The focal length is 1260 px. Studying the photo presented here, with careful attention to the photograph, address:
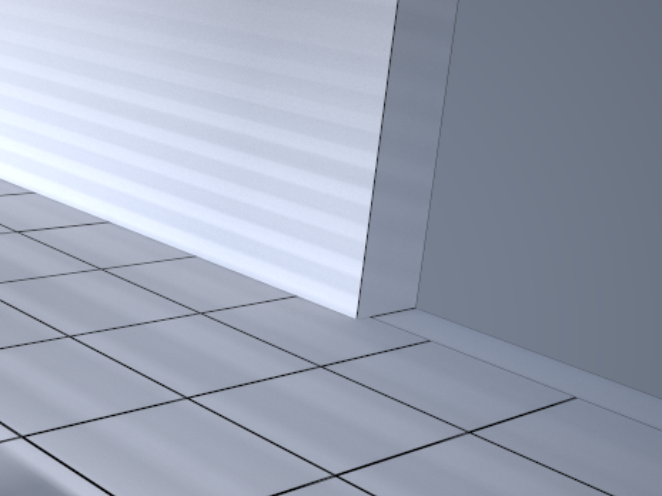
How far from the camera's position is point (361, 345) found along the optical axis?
4.58 m

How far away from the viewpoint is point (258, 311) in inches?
189

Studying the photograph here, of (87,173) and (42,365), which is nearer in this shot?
(42,365)

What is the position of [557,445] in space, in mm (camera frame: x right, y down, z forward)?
(662, 580, 3926)

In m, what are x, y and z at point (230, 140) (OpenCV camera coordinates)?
(-0.42, -0.45, 5.23)

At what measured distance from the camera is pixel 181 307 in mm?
4720

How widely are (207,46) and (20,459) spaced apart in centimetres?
246

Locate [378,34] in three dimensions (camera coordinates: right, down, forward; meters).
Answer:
(0.18, -0.79, 4.66)

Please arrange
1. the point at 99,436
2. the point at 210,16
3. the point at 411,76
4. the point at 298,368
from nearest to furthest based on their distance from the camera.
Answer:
the point at 99,436 → the point at 298,368 → the point at 411,76 → the point at 210,16

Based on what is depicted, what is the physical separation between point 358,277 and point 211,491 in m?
1.71

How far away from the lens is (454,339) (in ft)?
15.8

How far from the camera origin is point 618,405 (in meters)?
4.36

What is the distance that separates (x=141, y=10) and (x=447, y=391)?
2337mm

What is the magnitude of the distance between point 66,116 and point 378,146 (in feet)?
6.38

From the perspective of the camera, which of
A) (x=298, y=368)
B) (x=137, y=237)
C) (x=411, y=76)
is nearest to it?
(x=298, y=368)

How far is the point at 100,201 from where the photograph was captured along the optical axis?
5.86 meters

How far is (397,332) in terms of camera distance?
4.78m

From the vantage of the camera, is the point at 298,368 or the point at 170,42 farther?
the point at 170,42

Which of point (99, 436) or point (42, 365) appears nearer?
point (99, 436)

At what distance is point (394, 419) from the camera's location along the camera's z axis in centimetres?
393

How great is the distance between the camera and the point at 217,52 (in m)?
5.23

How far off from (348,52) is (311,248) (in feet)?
2.60

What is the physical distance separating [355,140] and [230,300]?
0.78m
